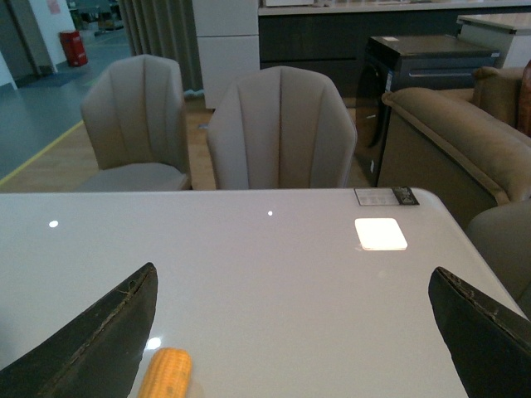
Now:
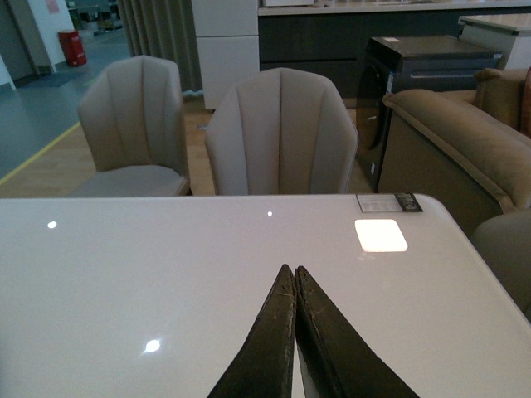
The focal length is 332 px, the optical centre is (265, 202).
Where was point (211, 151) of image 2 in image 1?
[212, 148]
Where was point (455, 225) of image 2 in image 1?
[451, 218]
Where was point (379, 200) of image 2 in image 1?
[377, 193]
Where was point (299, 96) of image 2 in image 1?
[298, 94]
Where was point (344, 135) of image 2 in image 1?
[343, 132]
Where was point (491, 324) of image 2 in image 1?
hidden
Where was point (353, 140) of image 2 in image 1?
[351, 137]
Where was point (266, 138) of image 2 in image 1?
[266, 135]
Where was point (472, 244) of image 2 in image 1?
[467, 237]
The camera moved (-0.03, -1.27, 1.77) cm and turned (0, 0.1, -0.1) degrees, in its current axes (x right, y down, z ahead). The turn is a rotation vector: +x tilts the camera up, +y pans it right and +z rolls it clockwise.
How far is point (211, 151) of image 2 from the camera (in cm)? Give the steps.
In image 1: (212, 148)
Lens distortion: small
Corrected for the turn = (212, 148) rotated by (0, -0.1, 0.1) degrees = (211, 148)
Parallax in y = 148 − 151 = -3 px, too small to triangulate
Depth by eye ≈ 95.6 cm
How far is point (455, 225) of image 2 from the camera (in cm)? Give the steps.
In image 1: (451, 218)
Lens distortion: small
Corrected for the turn = (451, 218) rotated by (0, -0.1, 0.1) degrees = (450, 218)
Parallax in y = 218 − 225 = -7 px, too small to triangulate
Depth by eye ≈ 71.7 cm
